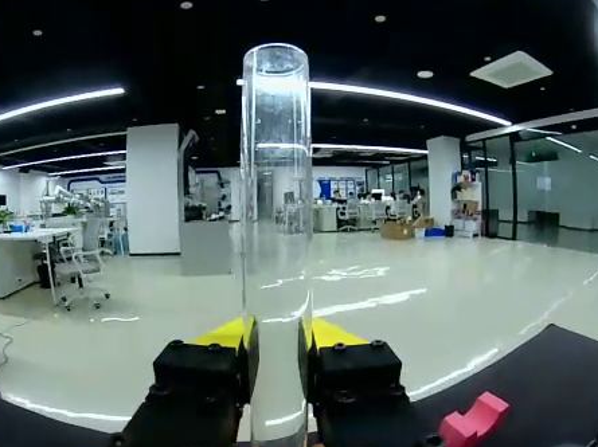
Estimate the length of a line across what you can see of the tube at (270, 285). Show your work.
Real size: about 2.1 cm
Edges: (244, 286), (310, 285)
Size in pixels = sqrt((310 - 244)^2 + (286 - 285)^2) = 66 px
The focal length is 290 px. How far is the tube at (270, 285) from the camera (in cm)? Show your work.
Depth = focal length * real size / size in pixels = 290 * 2.1 / 66 = 9.2 cm
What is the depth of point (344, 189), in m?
6.298
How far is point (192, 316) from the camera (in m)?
2.410
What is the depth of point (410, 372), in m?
1.445
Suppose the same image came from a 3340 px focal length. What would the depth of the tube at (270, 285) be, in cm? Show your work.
Depth = focal length * real size / size in pixels = 3340 * 2.1 / 66 = 106.3 cm
